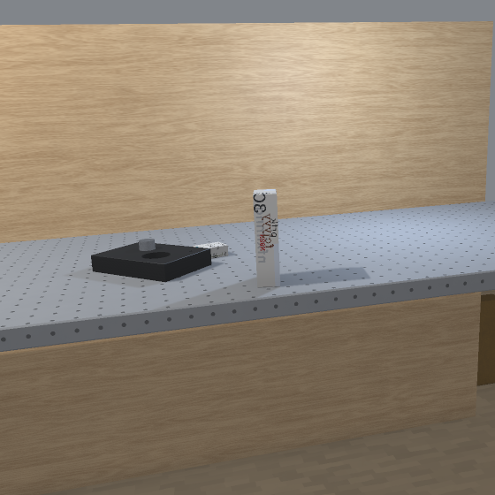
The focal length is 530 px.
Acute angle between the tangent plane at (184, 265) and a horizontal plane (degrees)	90
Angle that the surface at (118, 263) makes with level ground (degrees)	89
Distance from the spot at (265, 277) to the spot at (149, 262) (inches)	7.4
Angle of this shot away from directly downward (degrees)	78
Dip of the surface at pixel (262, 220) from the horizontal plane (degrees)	90
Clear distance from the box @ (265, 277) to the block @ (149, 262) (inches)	4.4
